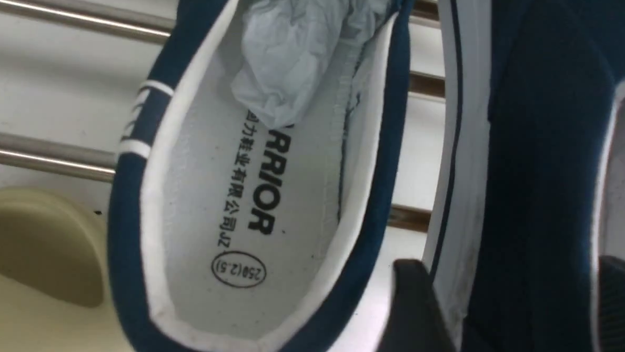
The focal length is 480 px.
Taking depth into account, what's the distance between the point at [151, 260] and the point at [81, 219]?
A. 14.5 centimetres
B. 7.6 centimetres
A

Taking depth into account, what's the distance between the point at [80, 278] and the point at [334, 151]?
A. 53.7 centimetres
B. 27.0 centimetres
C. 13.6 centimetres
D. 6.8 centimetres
C

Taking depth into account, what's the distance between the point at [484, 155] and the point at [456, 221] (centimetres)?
2.0 centimetres

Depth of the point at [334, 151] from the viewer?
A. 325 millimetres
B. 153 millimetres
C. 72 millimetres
B

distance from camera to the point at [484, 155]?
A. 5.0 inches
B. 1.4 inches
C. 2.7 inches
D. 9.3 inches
A

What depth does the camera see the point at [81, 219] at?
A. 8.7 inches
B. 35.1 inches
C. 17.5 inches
A

